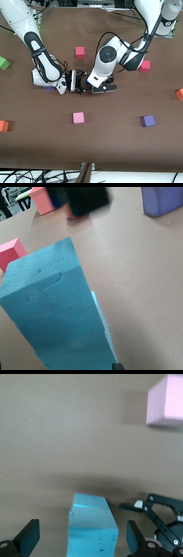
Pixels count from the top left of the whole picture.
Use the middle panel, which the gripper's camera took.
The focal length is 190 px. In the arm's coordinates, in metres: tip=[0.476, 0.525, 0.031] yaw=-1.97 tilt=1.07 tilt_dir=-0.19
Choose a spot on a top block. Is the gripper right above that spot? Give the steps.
Top block: pixel (45, 290)
Going straight down, the gripper lands at: (58, 366)
Error right in the image ≈ 0.024 m, after correcting for the viewing angle (in raw pixels, the point is left of the landing spot)
Error up in the image ≈ 0.006 m
Image right, in the arm's axes = (cos(yaw), sin(yaw)) = (cos(-1.97), sin(-1.97)) = (-0.389, -0.921)
Image up, in the arm's axes = (-sin(yaw), cos(yaw)) = (0.921, -0.389)
Move = error right × image right + error up × image up = 0.024 × (-0.389, -0.921) + 0.006 × (0.921, -0.389) = (-0.004, -0.024) m
Target = tip + move = (0.476, 0.525) + (-0.004, -0.024) = (0.472, 0.501) m
Distance to move = √((-0.004)² + (-0.024)²) = 0.024 m
Lined up (within 0.02 m)? 0.024 ≥ 0.02, so no
